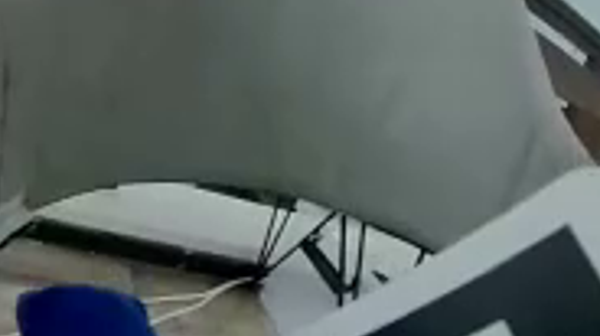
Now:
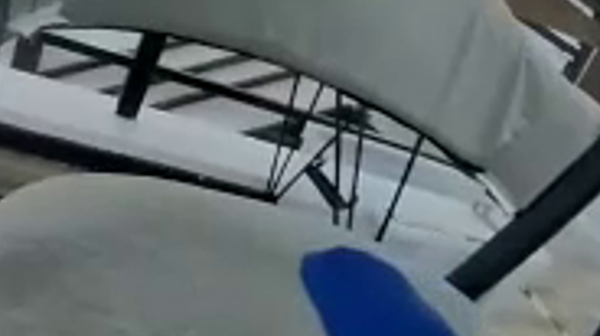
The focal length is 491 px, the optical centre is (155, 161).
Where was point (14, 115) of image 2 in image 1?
out of view
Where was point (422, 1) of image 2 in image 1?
[470, 122]
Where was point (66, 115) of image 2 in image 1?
hidden
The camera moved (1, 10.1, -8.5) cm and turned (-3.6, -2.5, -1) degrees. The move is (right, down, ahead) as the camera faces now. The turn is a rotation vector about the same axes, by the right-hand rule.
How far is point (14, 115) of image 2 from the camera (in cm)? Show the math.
Same point in image 1: out of view, so can't triangulate
Depth ≈ 109.8 cm
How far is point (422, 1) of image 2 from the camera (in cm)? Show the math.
Same point in image 1: (470, 122)
Lens distortion: too large to triangulate
Depth ≈ 41.0 cm
